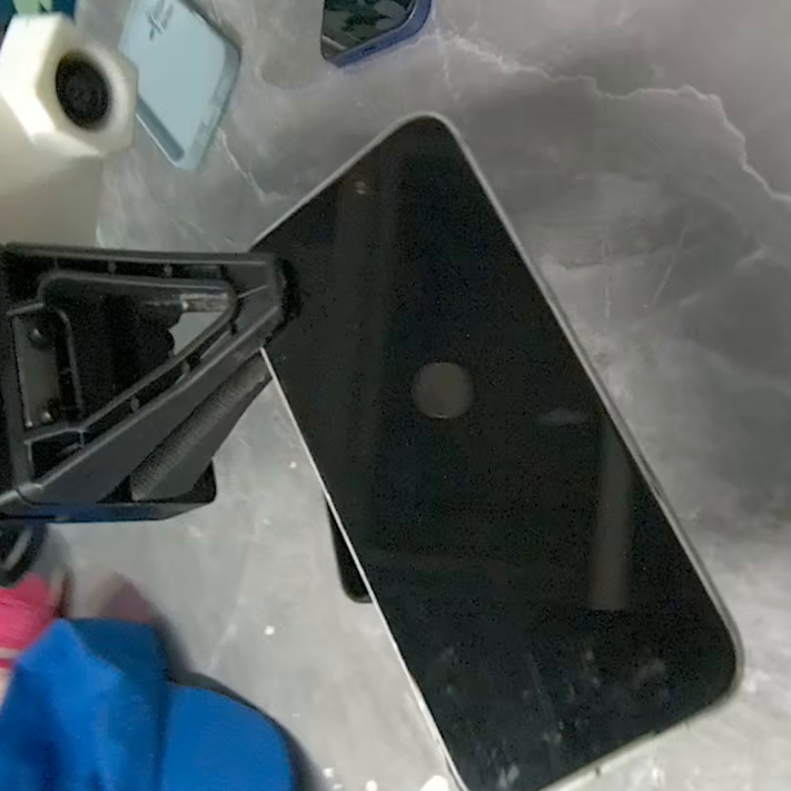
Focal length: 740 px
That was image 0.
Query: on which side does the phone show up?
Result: right
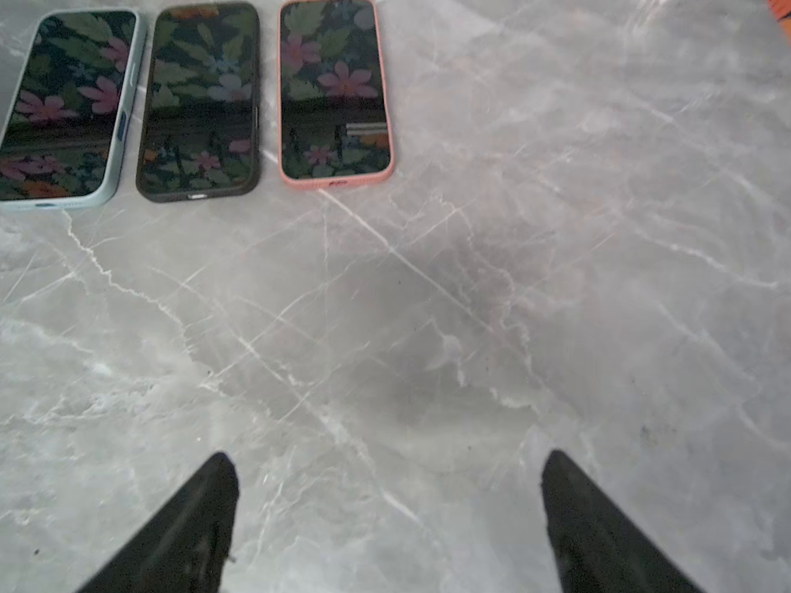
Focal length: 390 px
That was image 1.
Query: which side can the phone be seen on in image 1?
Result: left
